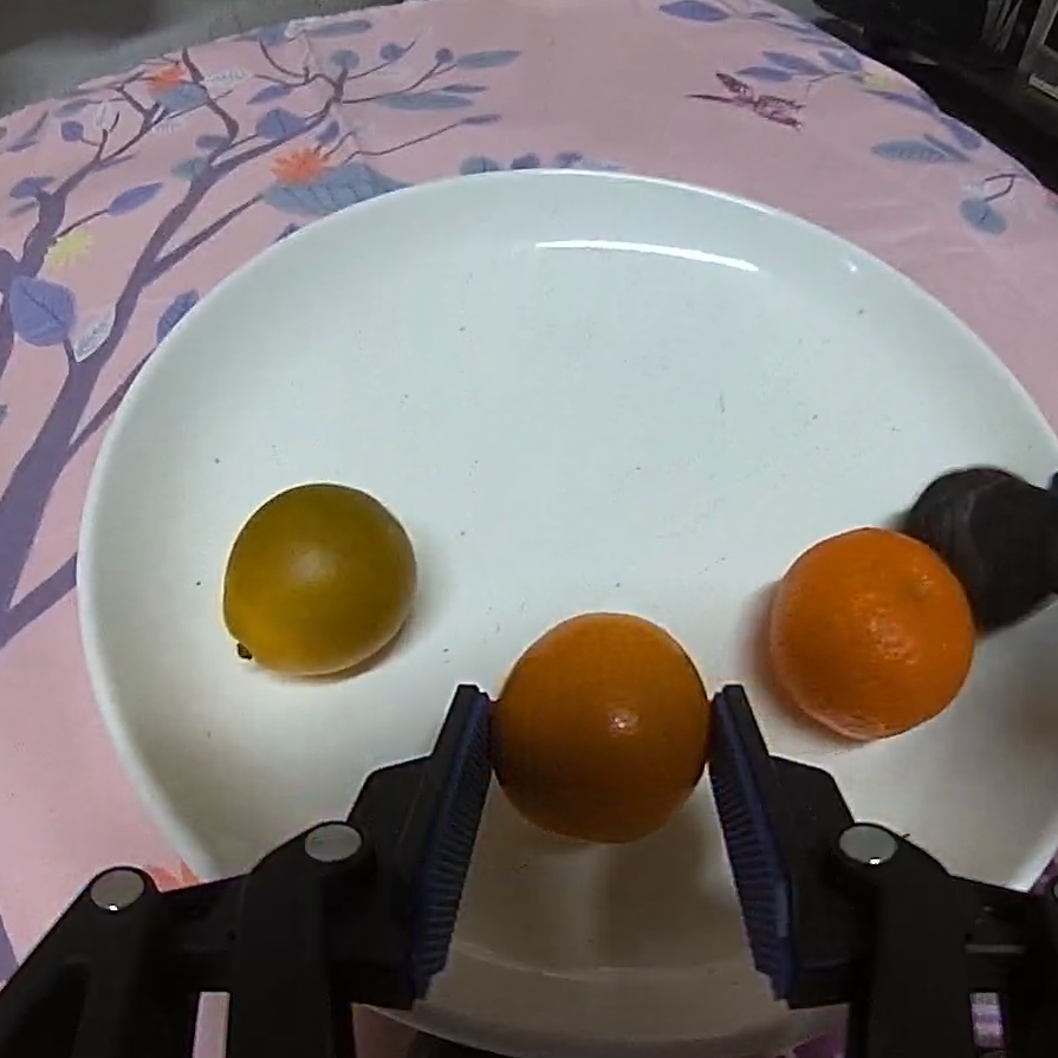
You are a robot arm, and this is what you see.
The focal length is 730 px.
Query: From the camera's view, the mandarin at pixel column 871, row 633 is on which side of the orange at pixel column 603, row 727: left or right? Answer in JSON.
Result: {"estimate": "right"}
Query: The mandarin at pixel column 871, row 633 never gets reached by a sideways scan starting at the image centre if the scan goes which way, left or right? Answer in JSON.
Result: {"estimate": "left"}
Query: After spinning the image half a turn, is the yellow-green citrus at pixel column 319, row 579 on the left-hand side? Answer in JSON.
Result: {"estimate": "no"}
